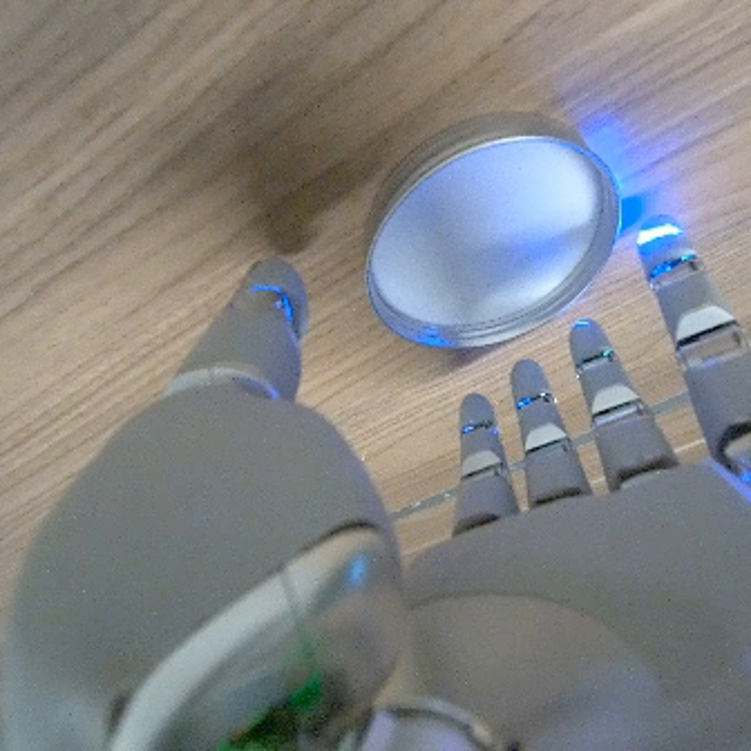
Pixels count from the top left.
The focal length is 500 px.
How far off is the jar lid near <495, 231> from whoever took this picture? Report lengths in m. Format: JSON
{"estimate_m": 0.161}
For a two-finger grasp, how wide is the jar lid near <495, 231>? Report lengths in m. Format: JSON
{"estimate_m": 0.083}
